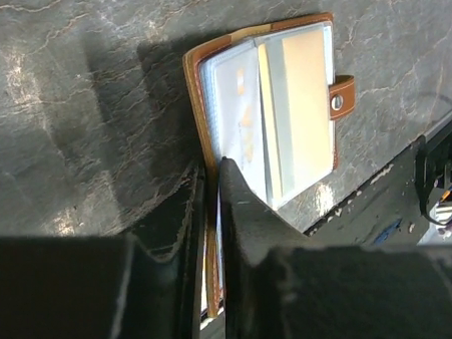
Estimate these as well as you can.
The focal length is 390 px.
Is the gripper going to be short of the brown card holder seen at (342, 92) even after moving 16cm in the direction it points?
no

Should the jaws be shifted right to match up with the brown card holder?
yes

